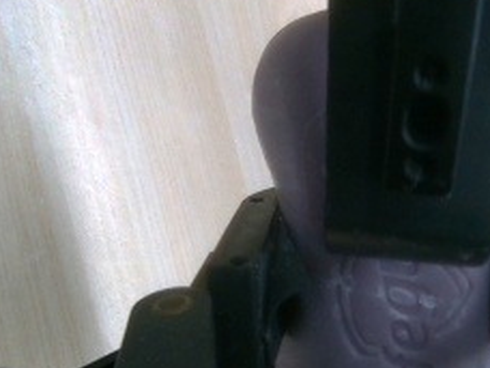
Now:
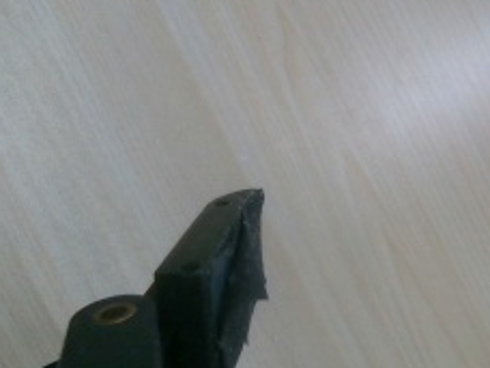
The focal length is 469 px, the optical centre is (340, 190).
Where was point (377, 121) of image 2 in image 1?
hidden
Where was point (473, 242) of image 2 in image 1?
hidden
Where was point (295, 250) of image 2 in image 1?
hidden
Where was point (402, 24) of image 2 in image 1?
hidden
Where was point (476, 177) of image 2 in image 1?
hidden
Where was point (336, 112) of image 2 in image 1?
hidden
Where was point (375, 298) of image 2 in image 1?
out of view
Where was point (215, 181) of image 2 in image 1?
hidden
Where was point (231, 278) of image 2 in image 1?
on the gripper
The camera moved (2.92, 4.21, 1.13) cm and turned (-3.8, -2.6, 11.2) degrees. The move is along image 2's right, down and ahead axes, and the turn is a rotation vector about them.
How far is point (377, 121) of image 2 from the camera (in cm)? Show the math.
Match in image 1: hidden, so can't triangulate
Depth by eye ≈ 28.1 cm
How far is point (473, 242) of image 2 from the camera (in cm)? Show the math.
Match in image 1: hidden, so can't triangulate
Depth by eye ≈ 31.1 cm
